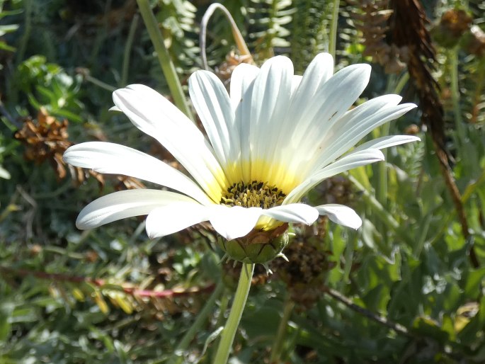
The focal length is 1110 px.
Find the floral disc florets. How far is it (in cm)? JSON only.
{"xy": [253, 195], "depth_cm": 26.4}
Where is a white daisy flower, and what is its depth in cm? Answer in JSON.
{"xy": [242, 149], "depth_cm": 26.4}
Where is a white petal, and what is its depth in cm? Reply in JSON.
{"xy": [131, 166], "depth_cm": 22.1}
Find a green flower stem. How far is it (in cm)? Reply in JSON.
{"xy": [235, 314], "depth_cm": 23.4}
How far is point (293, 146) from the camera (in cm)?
25.4
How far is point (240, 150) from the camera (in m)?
0.264
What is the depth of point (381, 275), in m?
0.320
